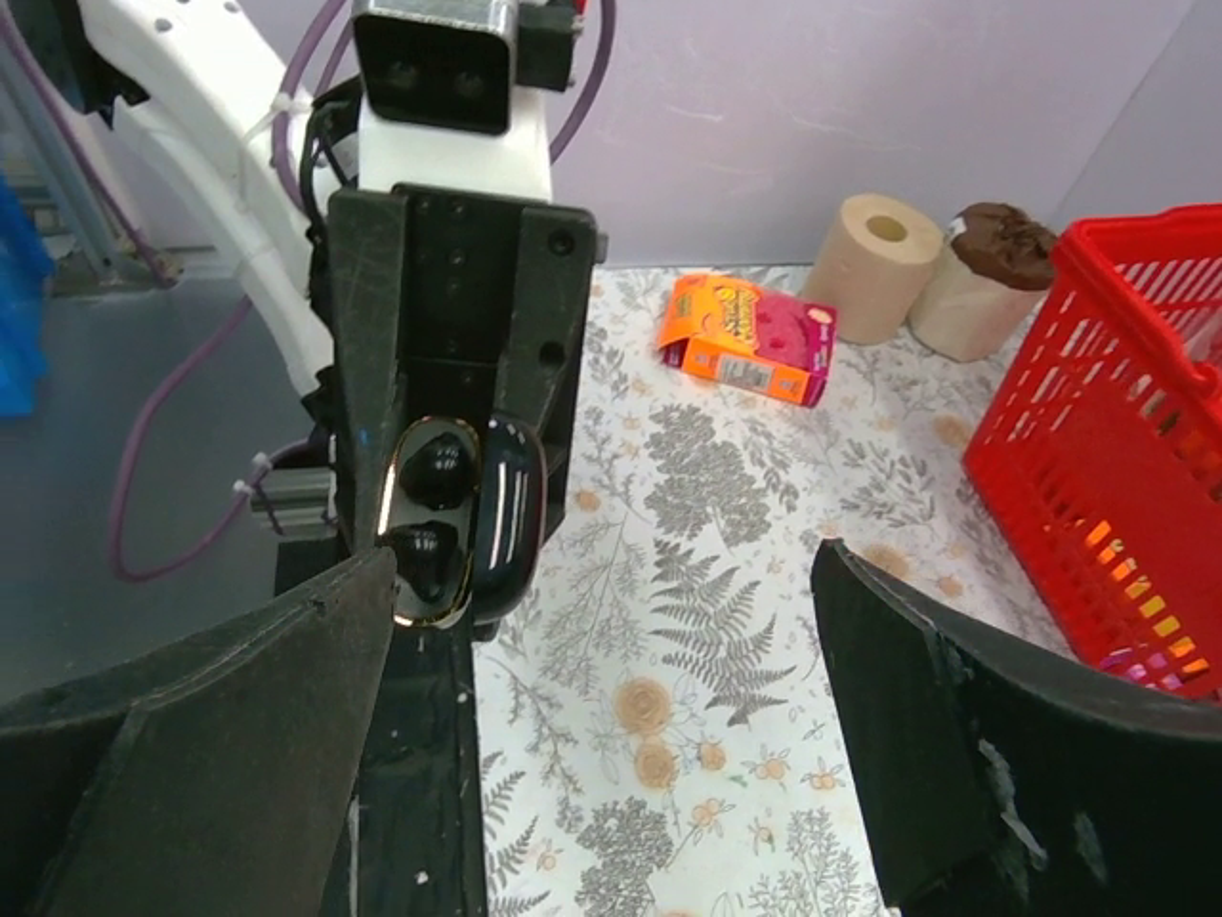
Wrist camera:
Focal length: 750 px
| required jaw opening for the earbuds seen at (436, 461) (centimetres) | 1.8 |
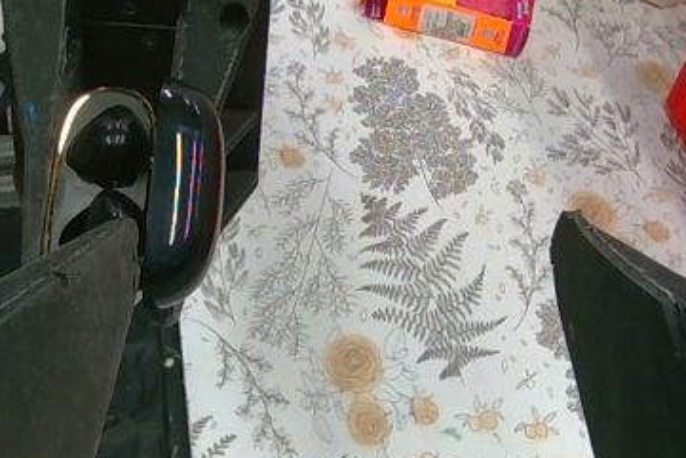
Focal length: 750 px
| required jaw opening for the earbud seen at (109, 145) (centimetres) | 1.8 |
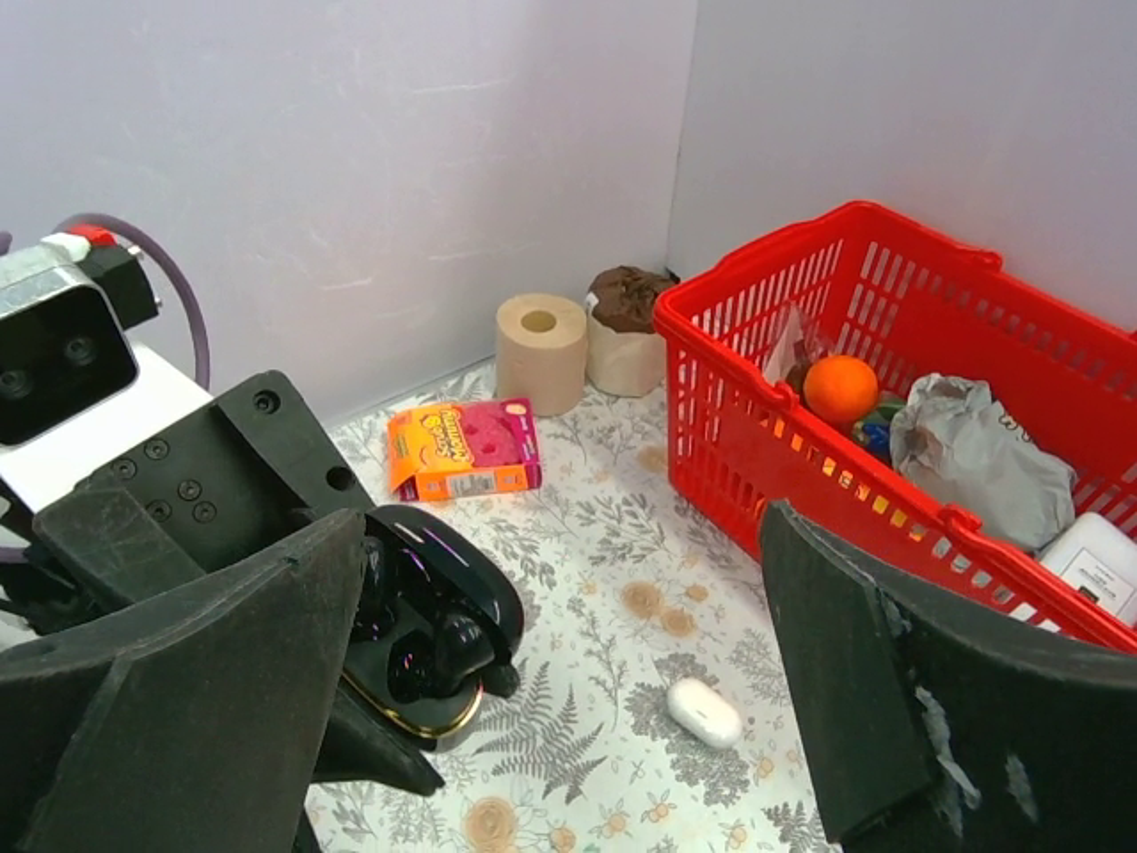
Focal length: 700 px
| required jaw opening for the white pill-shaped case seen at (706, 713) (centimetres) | 3.9 |
